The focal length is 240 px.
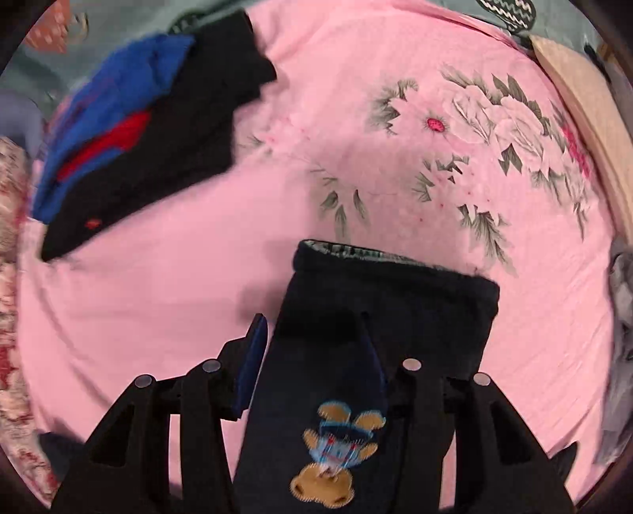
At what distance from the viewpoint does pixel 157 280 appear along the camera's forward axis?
0.473ft

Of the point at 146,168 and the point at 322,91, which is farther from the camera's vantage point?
the point at 322,91

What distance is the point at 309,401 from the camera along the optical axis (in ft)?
0.377

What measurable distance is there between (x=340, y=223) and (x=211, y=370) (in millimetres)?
106

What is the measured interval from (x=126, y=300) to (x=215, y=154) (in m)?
0.129

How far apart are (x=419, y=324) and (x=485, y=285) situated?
0.052 m

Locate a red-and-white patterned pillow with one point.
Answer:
[8,277]

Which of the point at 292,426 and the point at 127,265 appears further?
the point at 127,265

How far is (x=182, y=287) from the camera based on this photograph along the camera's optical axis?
142 mm

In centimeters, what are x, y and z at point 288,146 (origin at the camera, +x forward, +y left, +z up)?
(15.3, 1.7, 7.6)

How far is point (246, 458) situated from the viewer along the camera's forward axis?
11.1 centimetres

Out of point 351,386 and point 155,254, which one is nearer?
point 351,386

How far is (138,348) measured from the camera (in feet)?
0.444

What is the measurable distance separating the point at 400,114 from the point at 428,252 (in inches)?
4.19

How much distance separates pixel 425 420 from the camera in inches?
1.91

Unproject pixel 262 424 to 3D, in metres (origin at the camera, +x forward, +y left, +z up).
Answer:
(0.115, 0.030, -0.097)

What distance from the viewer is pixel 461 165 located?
14.3cm

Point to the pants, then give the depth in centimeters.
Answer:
(380, 316), 11.7 centimeters

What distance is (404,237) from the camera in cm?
13.8

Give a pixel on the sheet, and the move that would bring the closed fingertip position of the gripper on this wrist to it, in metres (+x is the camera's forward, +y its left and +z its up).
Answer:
[356,138], offset (0.022, -0.028, 0.118)
